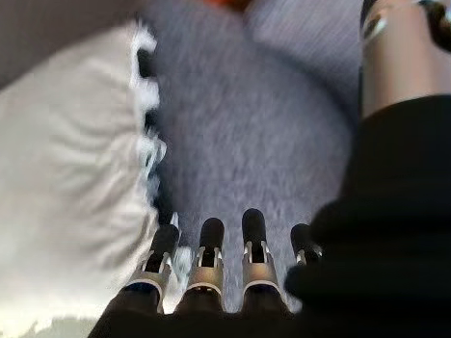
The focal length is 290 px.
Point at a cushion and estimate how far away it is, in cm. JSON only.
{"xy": [41, 207], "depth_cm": 31.2}
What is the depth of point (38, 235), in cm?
30.8
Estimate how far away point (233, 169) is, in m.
0.387
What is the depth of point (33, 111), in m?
0.344
